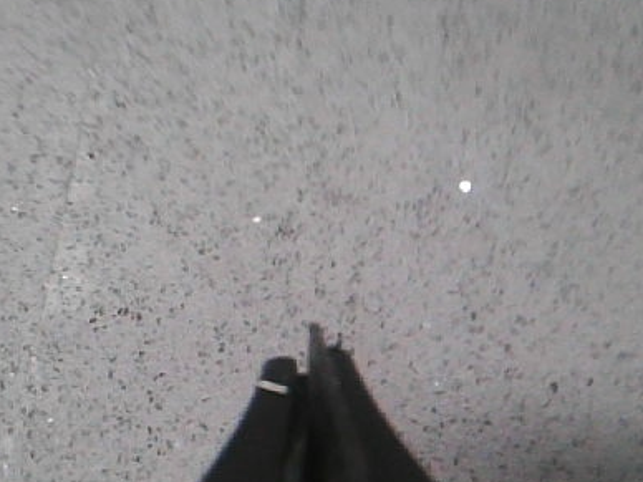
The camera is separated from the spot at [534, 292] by 28.4 centimeters.
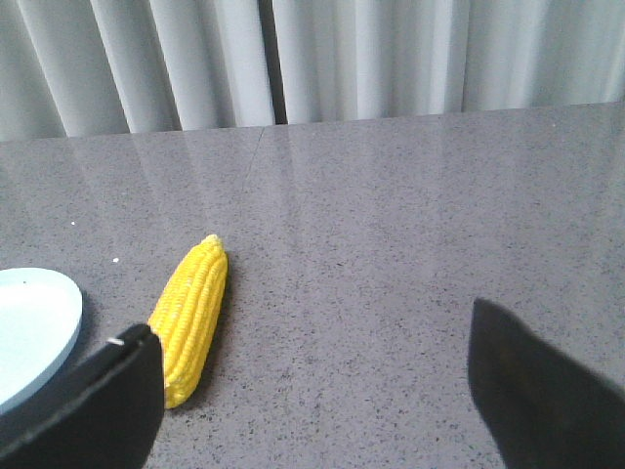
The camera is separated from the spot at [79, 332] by 41.5 centimeters.
